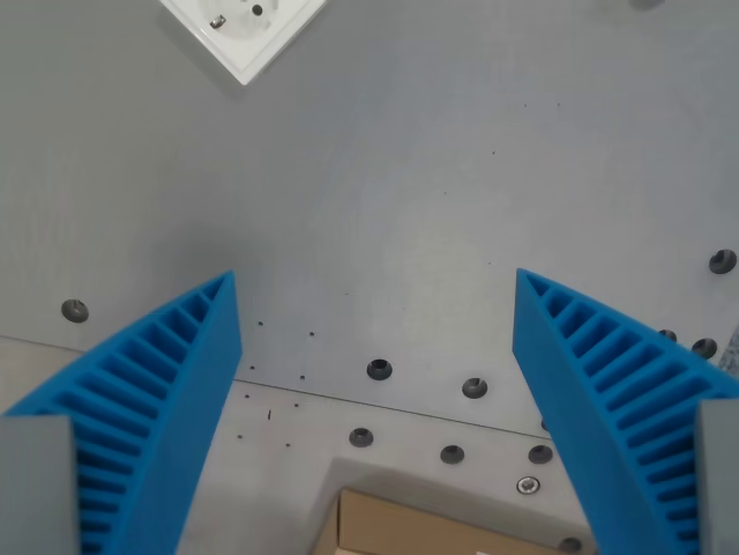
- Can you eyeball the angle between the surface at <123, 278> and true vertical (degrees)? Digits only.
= 90
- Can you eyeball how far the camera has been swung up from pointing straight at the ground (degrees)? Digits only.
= 25
